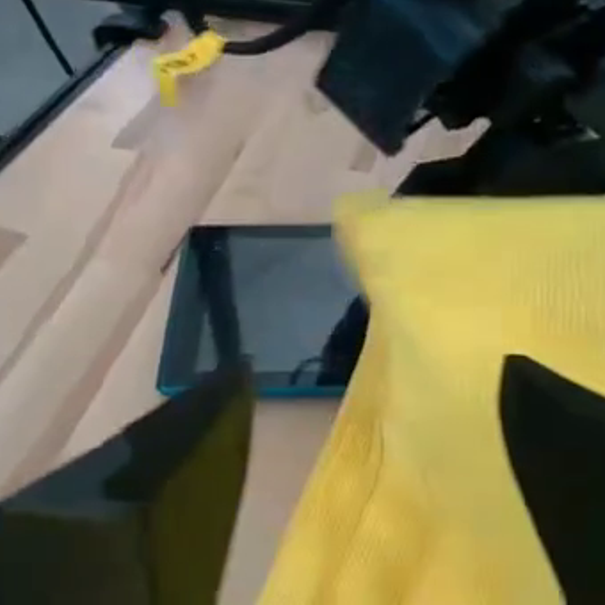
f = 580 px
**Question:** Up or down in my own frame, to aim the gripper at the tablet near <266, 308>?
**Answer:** down

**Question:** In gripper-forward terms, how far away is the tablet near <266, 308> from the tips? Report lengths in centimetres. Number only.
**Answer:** 17.3

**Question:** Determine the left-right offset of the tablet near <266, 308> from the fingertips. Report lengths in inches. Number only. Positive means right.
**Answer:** -1.7

